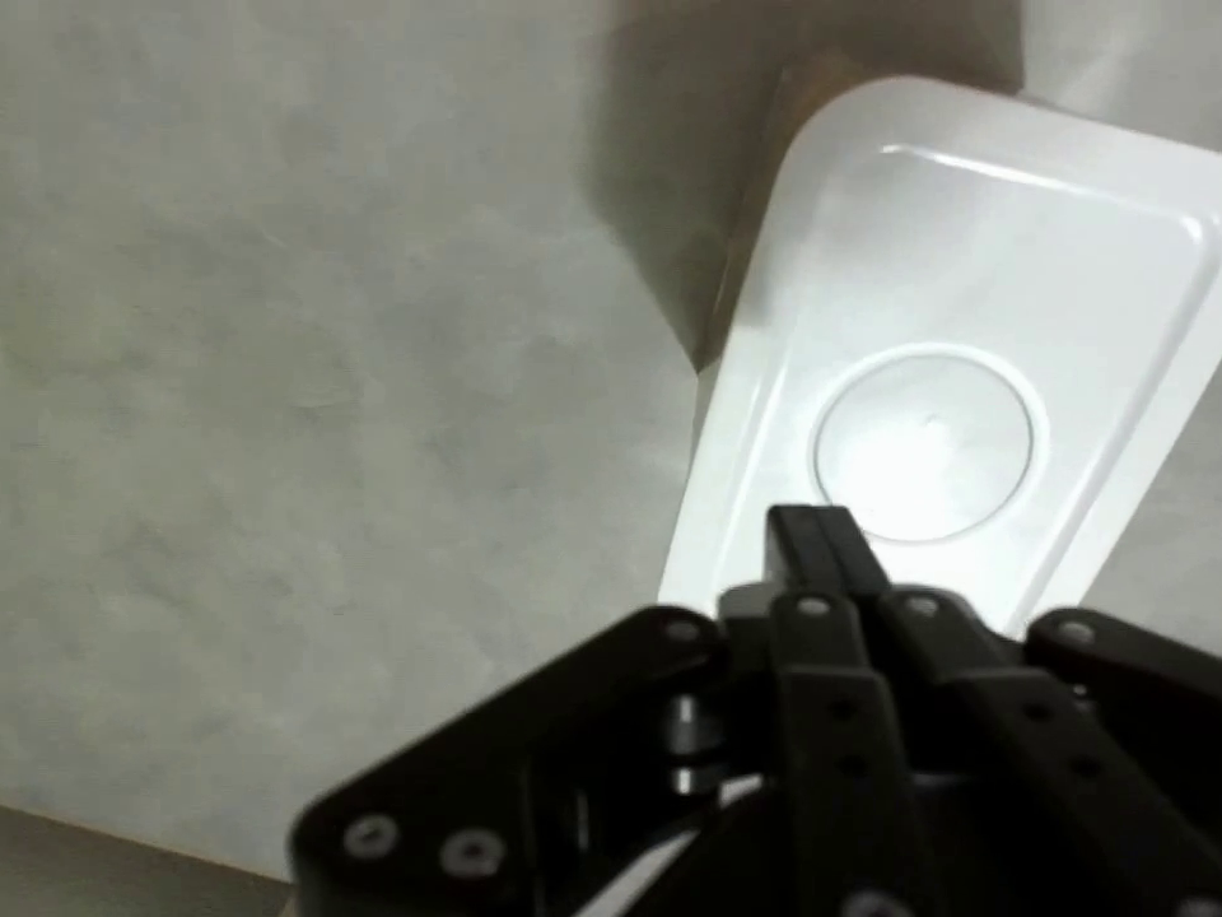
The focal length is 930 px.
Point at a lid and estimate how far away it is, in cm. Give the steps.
Location: (982, 268)
Opposite edges: (729, 322), (1176, 440)
Span in the image = √((1176 - 729)² + (440 - 322)²) = 462 px
Real span ≈ 10.7 cm
Depth = focal length · real span / span in the image = 930 · 10.7 / 462 = 21.5 cm
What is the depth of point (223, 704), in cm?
52.3
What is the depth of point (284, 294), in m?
0.398
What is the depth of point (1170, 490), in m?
0.402
